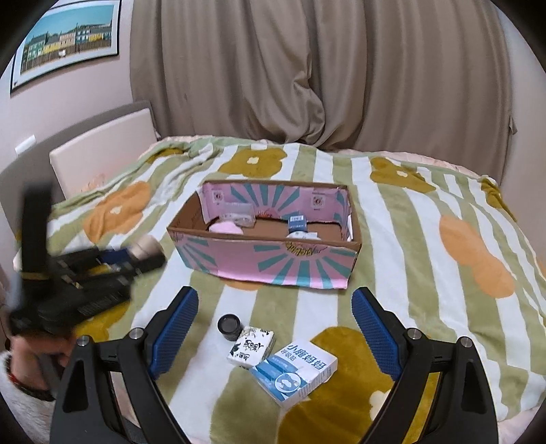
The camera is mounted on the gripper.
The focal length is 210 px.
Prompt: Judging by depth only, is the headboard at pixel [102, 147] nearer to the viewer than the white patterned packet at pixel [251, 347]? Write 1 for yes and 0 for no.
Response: 0

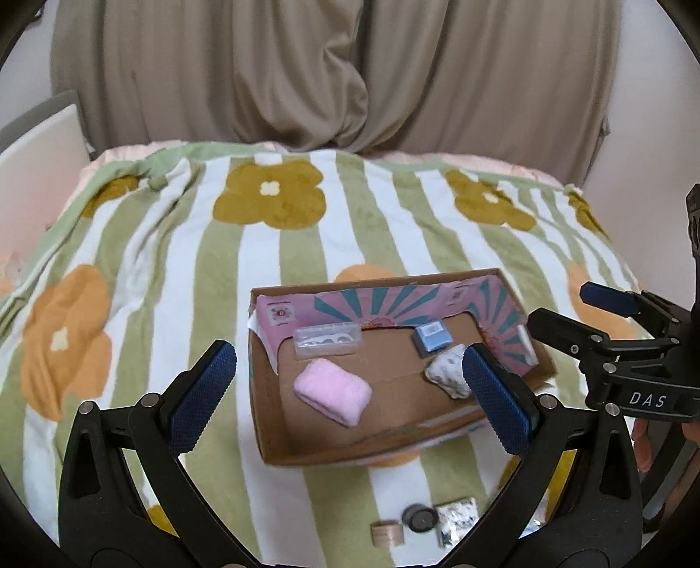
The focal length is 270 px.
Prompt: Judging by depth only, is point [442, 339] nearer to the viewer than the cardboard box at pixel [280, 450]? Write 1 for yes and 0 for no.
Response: 0

